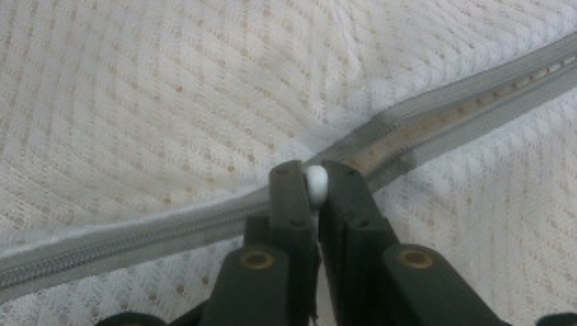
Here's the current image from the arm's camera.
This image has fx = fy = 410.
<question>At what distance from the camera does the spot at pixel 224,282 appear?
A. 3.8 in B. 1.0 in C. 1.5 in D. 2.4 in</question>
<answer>D. 2.4 in</answer>
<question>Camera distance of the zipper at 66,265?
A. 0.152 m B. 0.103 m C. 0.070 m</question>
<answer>B. 0.103 m</answer>
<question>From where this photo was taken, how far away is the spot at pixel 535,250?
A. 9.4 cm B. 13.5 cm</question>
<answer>B. 13.5 cm</answer>
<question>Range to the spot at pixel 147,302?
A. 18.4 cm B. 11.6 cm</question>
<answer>B. 11.6 cm</answer>
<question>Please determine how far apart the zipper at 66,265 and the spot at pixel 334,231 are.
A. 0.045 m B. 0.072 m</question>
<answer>B. 0.072 m</answer>
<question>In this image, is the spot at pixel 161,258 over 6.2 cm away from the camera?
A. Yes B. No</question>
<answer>A. Yes</answer>
